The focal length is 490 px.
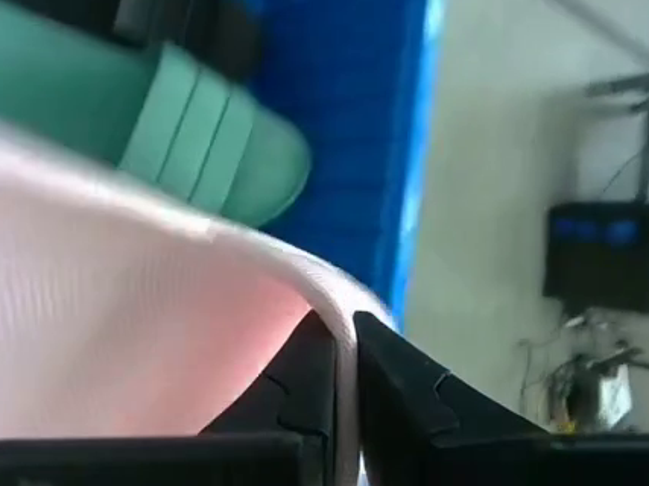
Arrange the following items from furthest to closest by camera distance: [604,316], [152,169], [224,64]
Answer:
[604,316], [224,64], [152,169]

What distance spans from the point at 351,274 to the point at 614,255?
2425 millimetres

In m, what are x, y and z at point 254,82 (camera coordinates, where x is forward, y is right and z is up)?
(0.452, -0.064, 0.147)

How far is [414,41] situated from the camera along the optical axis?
0.333m

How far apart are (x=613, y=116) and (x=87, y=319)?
3.444 metres

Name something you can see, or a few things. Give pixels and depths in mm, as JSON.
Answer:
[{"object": "slide", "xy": [335, 312], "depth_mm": 96}]

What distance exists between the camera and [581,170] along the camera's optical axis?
2784 mm

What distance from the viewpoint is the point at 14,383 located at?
0.424 ft

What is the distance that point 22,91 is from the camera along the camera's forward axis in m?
0.288

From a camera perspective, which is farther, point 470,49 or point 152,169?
point 470,49

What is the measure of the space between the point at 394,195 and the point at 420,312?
68.24 inches

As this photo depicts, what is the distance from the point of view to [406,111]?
332 millimetres

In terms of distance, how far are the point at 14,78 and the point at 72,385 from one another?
23.6cm

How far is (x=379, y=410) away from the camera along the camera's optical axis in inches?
3.10

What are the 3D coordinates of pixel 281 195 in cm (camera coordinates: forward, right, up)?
(35.9, -3.1, 3.5)

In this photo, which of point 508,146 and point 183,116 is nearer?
point 183,116

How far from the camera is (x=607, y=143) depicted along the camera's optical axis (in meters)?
2.964

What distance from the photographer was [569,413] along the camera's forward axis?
109.96 inches
